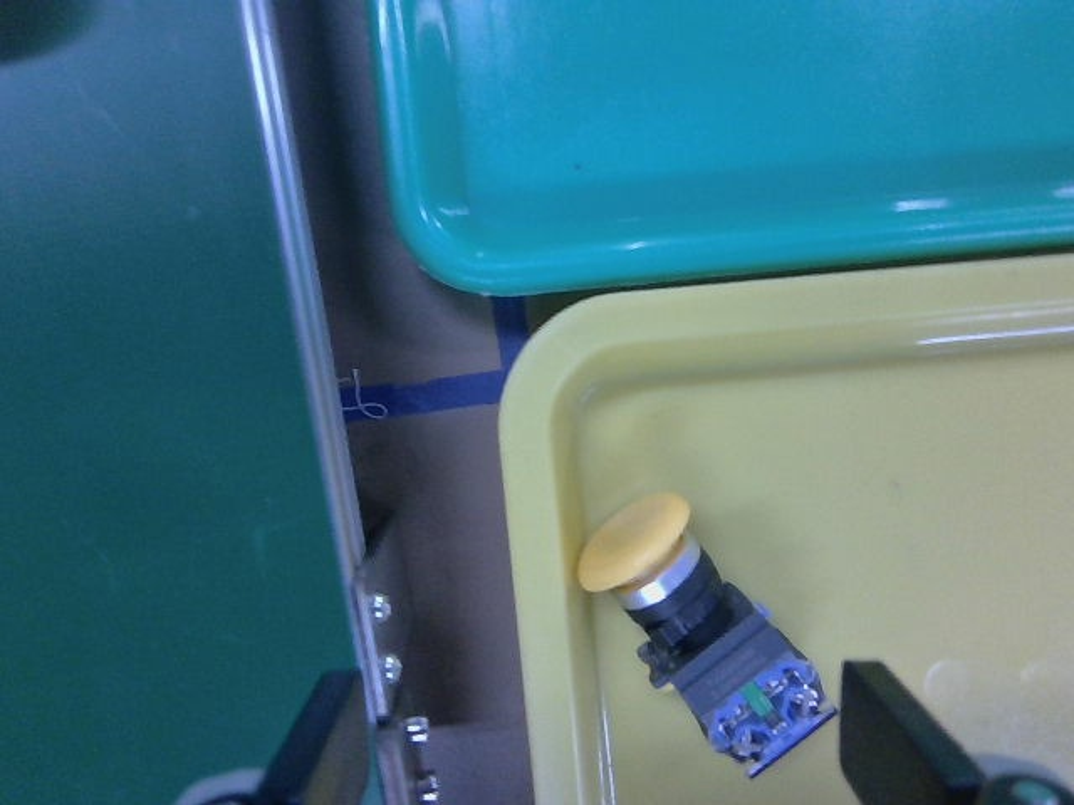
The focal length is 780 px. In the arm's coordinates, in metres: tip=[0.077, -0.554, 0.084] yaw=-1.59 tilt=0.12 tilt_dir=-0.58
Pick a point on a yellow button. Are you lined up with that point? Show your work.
Yellow button: at (640, 535)
Spot straight below the gripper: (570, 608)
Gap right in the image ≈ 0.020 m
Gap up in the image ≈ 0.020 m
Image right, in the arm's axes = (cos(yaw), sin(yaw)) = (cos(-1.59), sin(-1.59)) = (-0.019, -1.000)
Image up, in the arm's axes = (-sin(yaw), cos(yaw)) = (1.000, -0.019)
Move = gap right × image right + gap up × image up = 0.020 × (-0.019, -1.000) + 0.020 × (1.000, -0.019) = (0.020, -0.020) m
New position = tip + move = (0.077, -0.554) + (0.020, -0.020) = (0.097, -0.574) m
Length of the move = √(0.020² + (-0.020)²) = 0.028 m
Lined up (within 0.02 m)? 0.028 ≥ 0.02, so no
